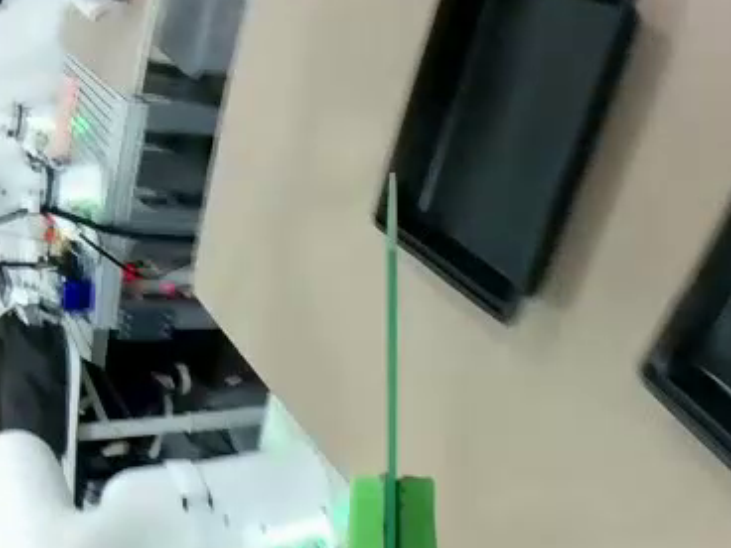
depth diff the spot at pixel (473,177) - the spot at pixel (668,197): 109 millimeters
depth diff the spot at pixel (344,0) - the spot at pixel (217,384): -2006 millimeters
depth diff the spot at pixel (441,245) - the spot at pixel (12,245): -1994 millimeters
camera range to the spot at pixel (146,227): 1720 millimeters
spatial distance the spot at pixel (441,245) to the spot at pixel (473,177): 46 millimeters
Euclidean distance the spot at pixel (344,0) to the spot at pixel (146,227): 1283 millimeters
